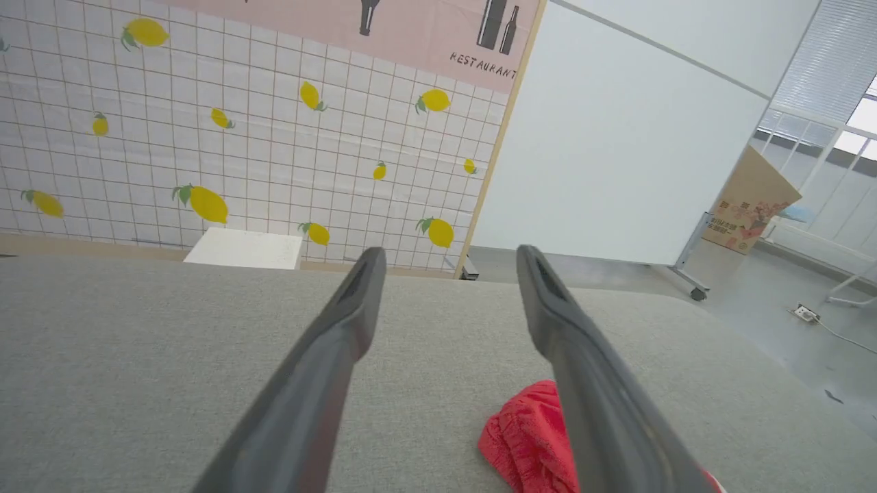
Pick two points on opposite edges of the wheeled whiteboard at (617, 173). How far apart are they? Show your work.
Physical size ~ 76.2 cm
Edges: (590, 257), (658, 49)
Size in pixels = sqrt((658 - 590)**2 + (257 - 49)**2) = 219 px
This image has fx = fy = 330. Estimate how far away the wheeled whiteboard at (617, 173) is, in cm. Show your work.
Depth = focal length * physical size / size in pixels = 330 * 76.2 / 219 = 114.8 cm
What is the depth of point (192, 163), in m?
0.741
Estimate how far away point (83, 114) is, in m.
0.646
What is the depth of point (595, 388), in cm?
6.2
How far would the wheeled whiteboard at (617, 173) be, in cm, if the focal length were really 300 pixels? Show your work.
Depth = focal length * physical size / size in pixels = 300 * 76.2 / 219 = 104.4 cm
